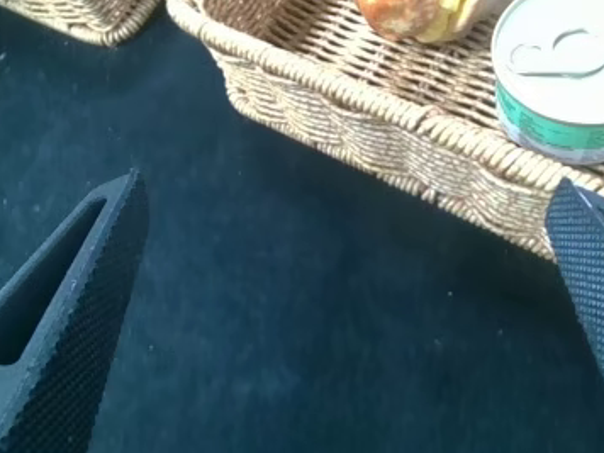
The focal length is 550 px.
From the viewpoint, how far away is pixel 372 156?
23.3cm

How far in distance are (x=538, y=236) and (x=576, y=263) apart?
103 mm

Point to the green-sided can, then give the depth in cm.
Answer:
[596,61], 19.1 cm

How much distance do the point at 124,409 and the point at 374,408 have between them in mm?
109

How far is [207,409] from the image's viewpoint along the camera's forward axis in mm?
230

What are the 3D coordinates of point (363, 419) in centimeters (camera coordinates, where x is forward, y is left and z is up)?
(21.1, -2.4, -7.4)

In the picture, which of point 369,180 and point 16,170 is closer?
point 369,180

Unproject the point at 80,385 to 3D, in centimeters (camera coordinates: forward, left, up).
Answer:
(9.1, 3.6, -2.6)

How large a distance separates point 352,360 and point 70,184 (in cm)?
18.2

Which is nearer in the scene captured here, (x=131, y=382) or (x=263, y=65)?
(x=263, y=65)

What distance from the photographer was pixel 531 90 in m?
0.20

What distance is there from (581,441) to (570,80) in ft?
0.41

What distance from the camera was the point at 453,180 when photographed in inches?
8.26

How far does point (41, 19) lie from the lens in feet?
1.15

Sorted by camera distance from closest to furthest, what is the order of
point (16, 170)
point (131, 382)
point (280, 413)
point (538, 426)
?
point (538, 426)
point (280, 413)
point (131, 382)
point (16, 170)

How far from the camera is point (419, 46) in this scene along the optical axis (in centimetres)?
26.1

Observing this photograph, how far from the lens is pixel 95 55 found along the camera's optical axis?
331 mm

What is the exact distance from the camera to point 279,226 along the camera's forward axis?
25.2 cm
